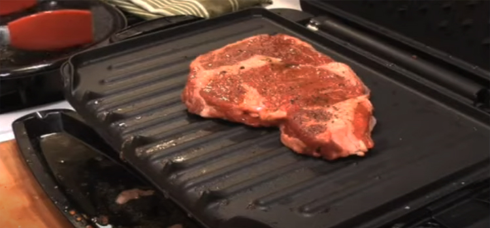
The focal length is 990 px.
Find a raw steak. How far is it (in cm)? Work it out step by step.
Location: (284, 94)
Edges: (191, 64), (374, 124)
Apparent span = √((374 - 191)² + (124 - 64)²) = 193 px
Real span ≈ 18.5 cm
Distance from the camera = focal length × real span / apparent span = 990 × 18.5 / 193 = 94.9 cm
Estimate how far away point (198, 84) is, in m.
0.96
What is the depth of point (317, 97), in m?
0.95
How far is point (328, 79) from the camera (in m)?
0.98
